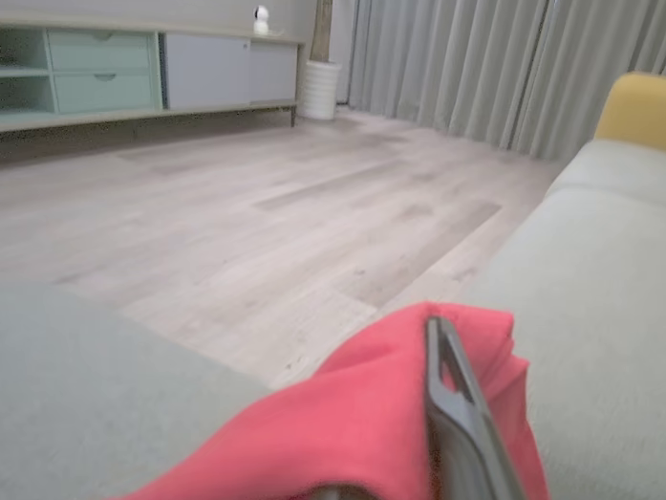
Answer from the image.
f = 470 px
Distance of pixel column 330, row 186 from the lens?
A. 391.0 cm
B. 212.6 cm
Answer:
B
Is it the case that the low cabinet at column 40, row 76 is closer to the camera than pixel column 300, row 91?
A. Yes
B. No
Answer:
A
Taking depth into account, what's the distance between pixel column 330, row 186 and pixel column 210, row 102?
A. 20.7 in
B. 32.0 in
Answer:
B
